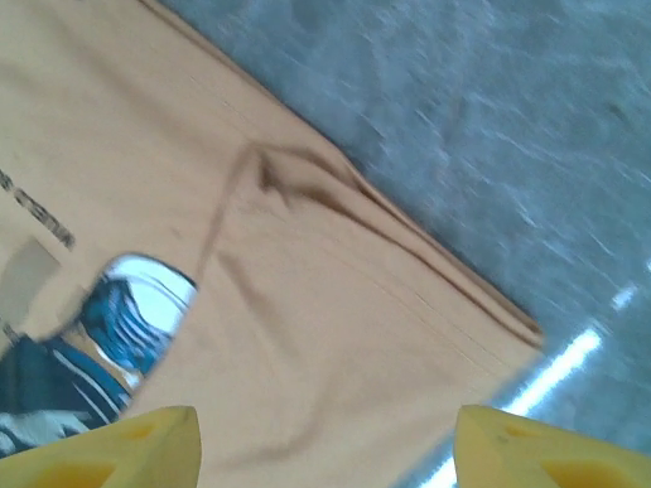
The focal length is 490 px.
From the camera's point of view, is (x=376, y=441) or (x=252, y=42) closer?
(x=252, y=42)

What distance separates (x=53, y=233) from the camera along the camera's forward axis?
7.99 inches

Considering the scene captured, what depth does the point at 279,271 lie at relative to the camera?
0.188m

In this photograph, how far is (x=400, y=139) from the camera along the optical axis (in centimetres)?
16.8

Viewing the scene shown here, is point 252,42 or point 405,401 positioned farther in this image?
point 405,401

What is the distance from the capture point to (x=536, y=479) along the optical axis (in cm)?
6.4

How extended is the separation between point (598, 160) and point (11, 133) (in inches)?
8.55

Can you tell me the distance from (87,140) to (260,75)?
74 millimetres

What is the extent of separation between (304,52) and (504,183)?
0.081m

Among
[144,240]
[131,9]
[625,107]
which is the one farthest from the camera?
[144,240]

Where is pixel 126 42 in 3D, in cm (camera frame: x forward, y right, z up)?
(17.7, -7.2, 7.3)

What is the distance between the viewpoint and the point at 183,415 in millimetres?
85

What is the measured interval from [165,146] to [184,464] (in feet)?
0.424

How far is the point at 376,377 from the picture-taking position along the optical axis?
0.630 feet

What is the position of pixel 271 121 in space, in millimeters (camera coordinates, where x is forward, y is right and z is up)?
(175, -19, 43)

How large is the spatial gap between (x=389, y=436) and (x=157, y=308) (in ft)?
0.353

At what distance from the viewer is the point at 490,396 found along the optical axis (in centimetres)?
18.5

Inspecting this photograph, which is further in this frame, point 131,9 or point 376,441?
point 376,441

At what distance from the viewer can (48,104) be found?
0.189 meters

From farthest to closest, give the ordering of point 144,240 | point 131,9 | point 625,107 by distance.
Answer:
point 144,240
point 131,9
point 625,107

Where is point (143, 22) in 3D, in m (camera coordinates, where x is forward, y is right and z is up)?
(0.174, -0.065, 0.079)

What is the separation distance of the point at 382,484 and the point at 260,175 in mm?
136

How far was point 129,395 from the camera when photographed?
8.52 inches
